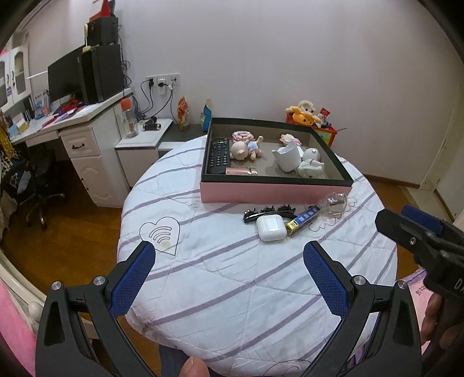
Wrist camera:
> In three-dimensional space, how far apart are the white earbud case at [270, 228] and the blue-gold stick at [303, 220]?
59 millimetres
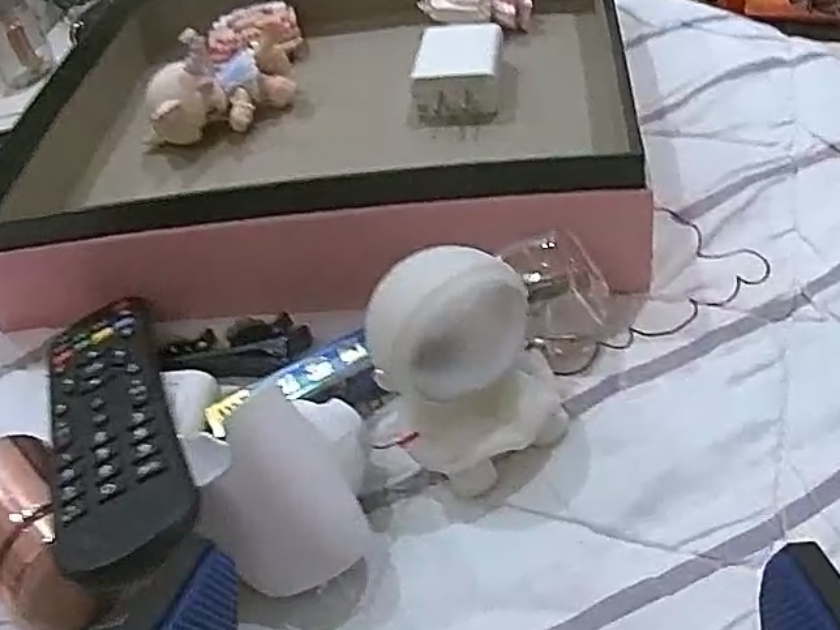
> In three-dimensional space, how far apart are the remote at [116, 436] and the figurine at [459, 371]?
102 millimetres
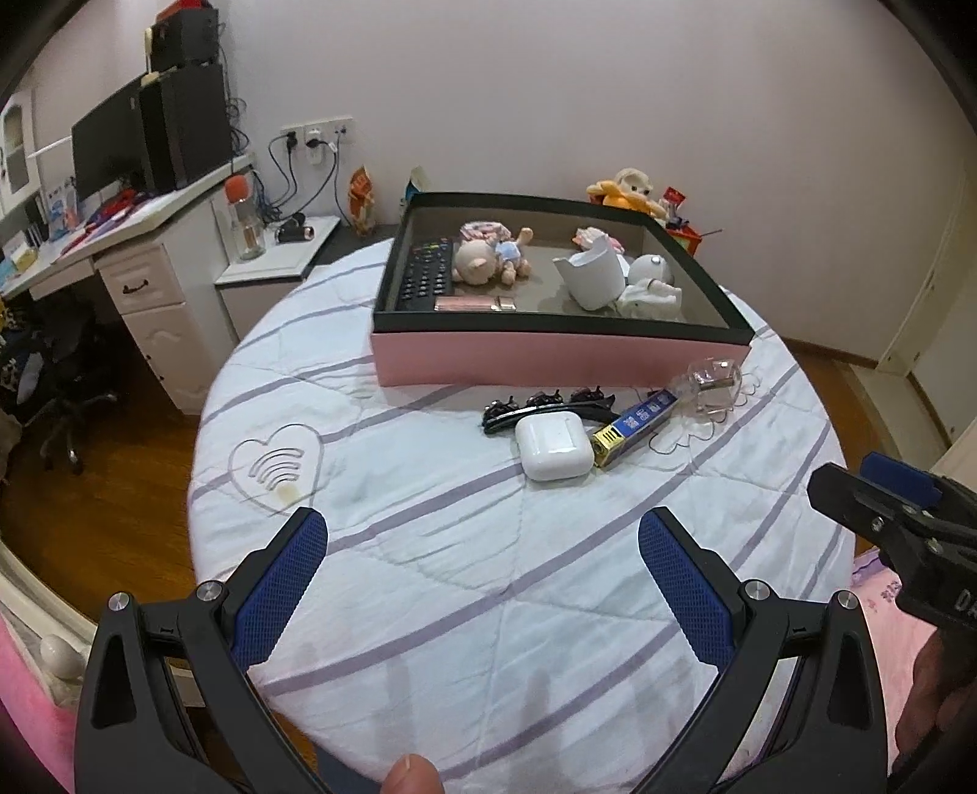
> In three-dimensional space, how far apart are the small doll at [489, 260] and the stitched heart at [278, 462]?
227 millimetres
